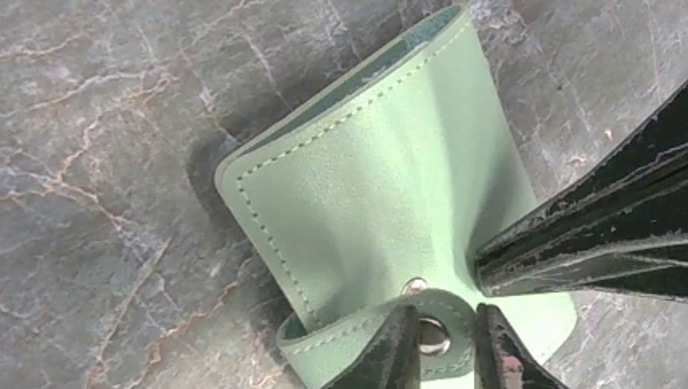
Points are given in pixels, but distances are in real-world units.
Could you work out the distance between the point at (100, 142) and the point at (642, 362)? A rough figure will do. Use a full sentence.

The distance of the point at (100, 142) from the point at (642, 362) is about 22 centimeters.

How far away does the point at (642, 362) sit from the point where this was shot? A rough figure will do. Use a full sentence.

Relative to the camera, the point at (642, 362) sits at a depth of 27 centimeters.

Could you tell me how far apart the point at (616, 113) and the point at (97, 44) really are? A rough figure will do. Use a full sentence.

The segment joining the point at (616, 113) and the point at (97, 44) has a length of 17 centimeters.

does the point at (479, 201) exceed 34 centimeters in distance from the camera
True or false?

false

I'd like the distance from the camera to the point at (119, 296). A rough figure will do. Use a full sentence.

The camera sees the point at (119, 296) at a depth of 14 centimeters.

Checking: how far is the point at (616, 113) from my camera right now? A rough figure will do. Use a full sentence.

The camera is separated from the point at (616, 113) by 23 centimeters.

